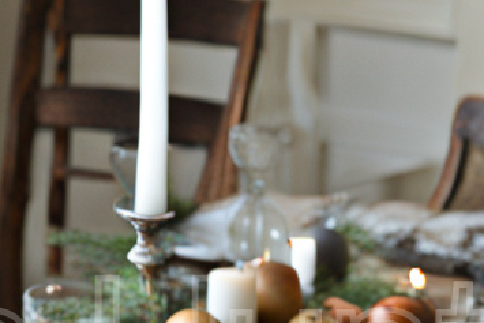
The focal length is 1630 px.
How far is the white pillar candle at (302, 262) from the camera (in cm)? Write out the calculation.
Edge pixels: (301, 235), (306, 296)
Physical size ≈ 7.2 cm
Size in the image = √((306 - 301)² + (296 - 235)²) = 61 px
Distance = focal length × physical size / size in the image = 1630 × 7.2 / 61 = 192.4 cm
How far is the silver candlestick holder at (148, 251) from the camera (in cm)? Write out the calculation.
Edge pixels: (150, 214), (150, 297)
Physical size ≈ 7.4 cm
Size in the image = 297 - 214 = 83 px
Distance = focal length × physical size / size in the image = 1630 × 7.4 / 83 = 145.3 cm
